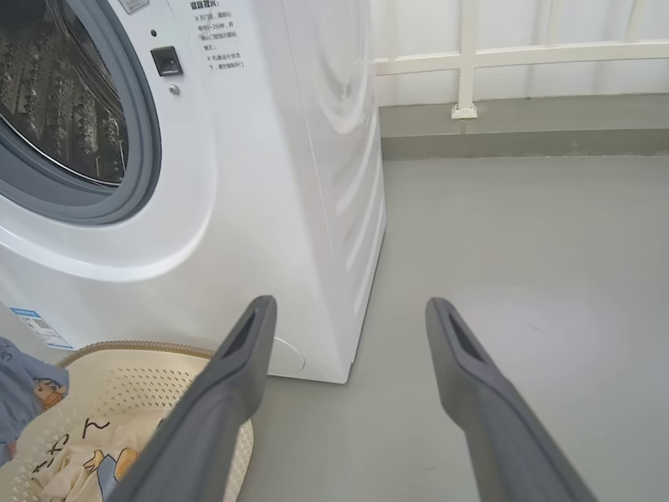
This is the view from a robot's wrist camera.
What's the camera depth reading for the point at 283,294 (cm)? That's 42.6 centimetres.
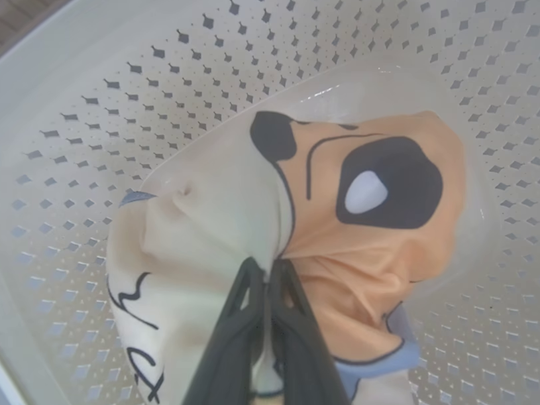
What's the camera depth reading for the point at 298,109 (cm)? That's 20.3 centimetres.
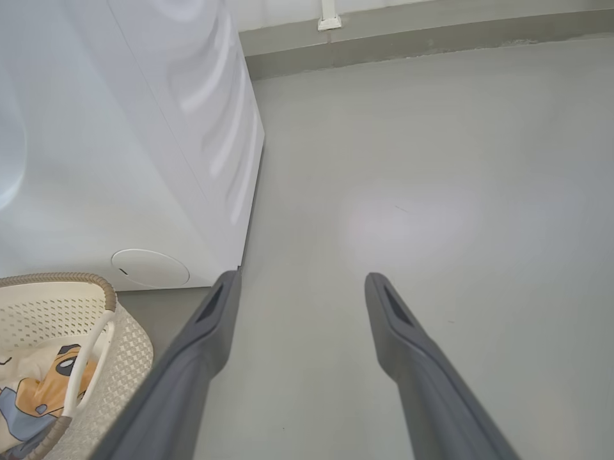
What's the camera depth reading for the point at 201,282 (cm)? That's 45.9 centimetres.
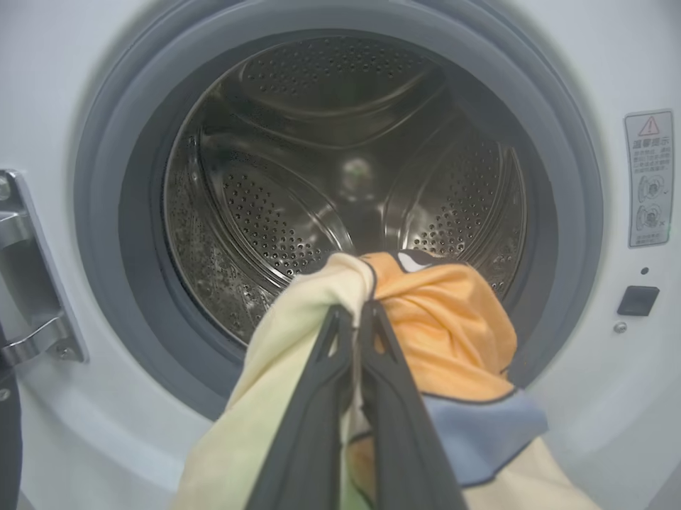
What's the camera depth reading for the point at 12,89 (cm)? That's 17.7 centimetres.
